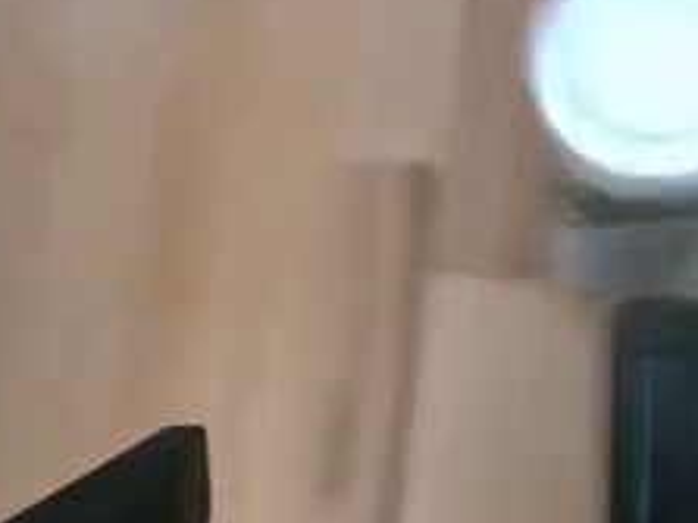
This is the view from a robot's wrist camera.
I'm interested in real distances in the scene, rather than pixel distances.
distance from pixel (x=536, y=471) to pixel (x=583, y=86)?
It's about 12.6 centimeters.
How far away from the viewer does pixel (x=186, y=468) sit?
Looks like 9.7 centimeters.
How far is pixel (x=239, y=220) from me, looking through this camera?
Approximately 30.6 centimeters.
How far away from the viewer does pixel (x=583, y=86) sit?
Looks like 18.0 centimeters.
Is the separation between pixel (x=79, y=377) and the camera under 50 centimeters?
yes
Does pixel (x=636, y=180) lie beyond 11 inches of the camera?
no
